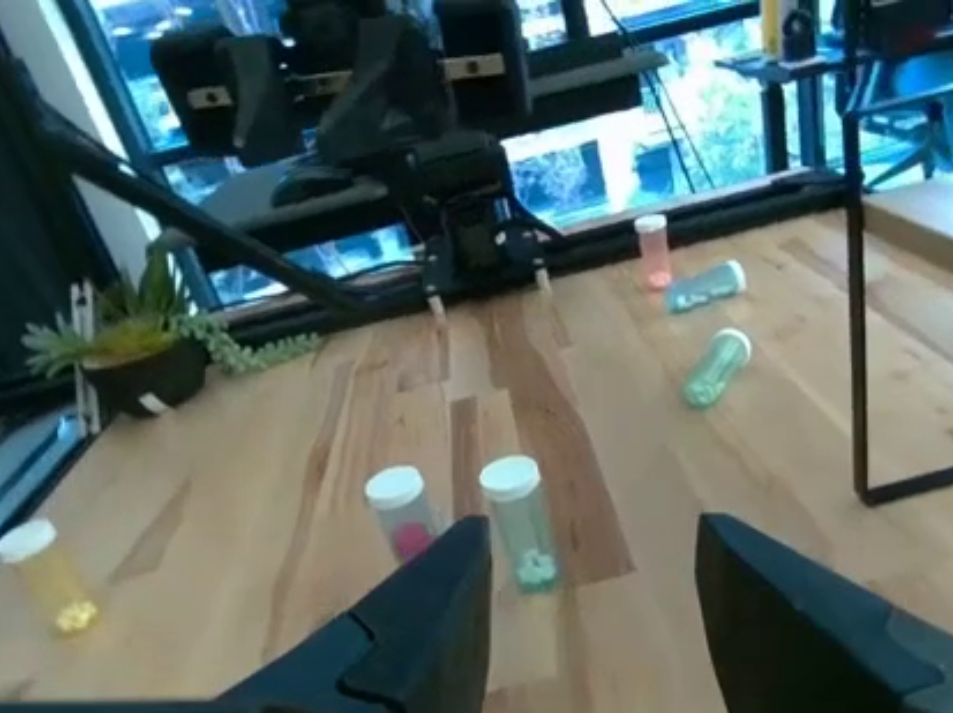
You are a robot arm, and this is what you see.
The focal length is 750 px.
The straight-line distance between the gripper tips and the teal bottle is 0.23 metres.
